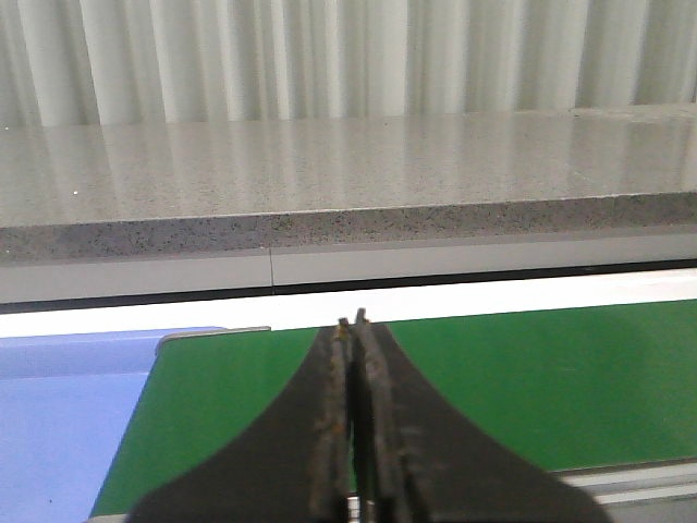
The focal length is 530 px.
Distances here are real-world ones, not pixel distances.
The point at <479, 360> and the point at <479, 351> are 1.0cm apart.
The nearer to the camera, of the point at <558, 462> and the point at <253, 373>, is the point at <558, 462>.
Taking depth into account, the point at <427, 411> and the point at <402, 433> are 0.8cm apart.
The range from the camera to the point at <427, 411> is 8.0cm.
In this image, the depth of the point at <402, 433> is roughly 7.4cm.
